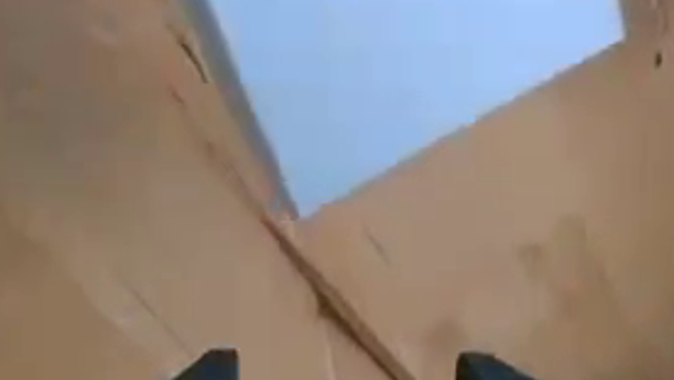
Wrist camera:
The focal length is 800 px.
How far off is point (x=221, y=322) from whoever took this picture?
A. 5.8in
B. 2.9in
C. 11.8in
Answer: A.
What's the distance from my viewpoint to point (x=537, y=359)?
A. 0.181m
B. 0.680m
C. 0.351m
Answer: A.
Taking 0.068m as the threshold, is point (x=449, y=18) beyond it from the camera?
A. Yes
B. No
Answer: A.
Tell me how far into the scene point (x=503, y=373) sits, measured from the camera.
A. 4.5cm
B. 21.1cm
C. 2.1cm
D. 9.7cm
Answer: D.
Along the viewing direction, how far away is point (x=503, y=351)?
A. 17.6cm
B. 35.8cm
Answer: A.
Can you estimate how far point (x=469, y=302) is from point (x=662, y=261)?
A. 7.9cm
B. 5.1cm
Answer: B.
